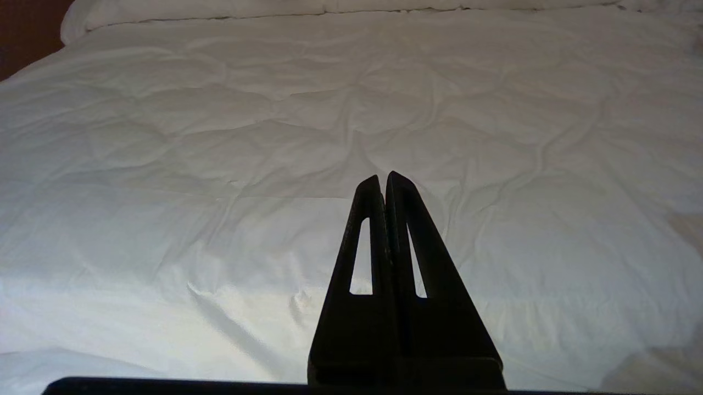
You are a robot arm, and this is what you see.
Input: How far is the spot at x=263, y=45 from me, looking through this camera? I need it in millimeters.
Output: 883 mm
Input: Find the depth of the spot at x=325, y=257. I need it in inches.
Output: 16.5 in
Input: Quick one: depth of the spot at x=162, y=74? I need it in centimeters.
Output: 77.6 cm
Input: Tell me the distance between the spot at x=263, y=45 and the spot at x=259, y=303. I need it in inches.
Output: 27.7 in
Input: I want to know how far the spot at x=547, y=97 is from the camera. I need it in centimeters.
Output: 66.9 cm
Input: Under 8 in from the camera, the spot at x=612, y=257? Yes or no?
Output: no
